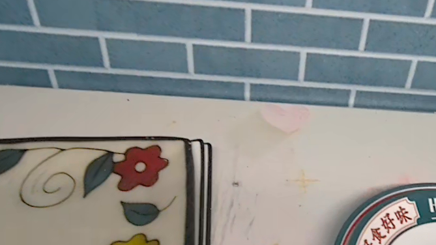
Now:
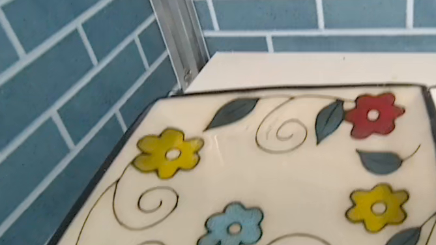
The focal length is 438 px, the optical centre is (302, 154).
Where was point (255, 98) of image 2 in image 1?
[21, 150]
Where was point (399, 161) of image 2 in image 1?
[157, 212]
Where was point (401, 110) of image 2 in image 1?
[165, 162]
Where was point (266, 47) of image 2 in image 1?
[49, 82]
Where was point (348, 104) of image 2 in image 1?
[118, 156]
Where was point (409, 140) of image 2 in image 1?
[167, 191]
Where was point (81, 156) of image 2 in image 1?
out of view
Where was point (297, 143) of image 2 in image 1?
[63, 197]
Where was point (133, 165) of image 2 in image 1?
out of view
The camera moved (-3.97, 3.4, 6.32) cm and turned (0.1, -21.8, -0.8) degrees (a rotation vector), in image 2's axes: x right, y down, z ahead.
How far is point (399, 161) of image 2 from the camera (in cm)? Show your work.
Same point in image 1: (157, 212)
Lens distortion: small, but non-square pixels can throw off triangulation
Depth ≈ 26.4 cm
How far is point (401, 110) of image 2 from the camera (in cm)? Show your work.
Same point in image 1: (165, 162)
Lens distortion: small
Without the rotation = (165, 162) rotated by (-0.1, 21.8, 0.8) degrees = (336, 162)
Disparity in x = 336 − 401 = -65 px
Pixels from centre = 336 − 302 = 34 px
Depth = (focal length × move right − pixels from centre × move ahead) ÷ disparity = (438 × (-3.97) − 34 × 6.32) ÷ (-65) = (-1738.86 − 214.88) ÷ (-65) = -1953.74 ÷ (-65) = 30.1 cm
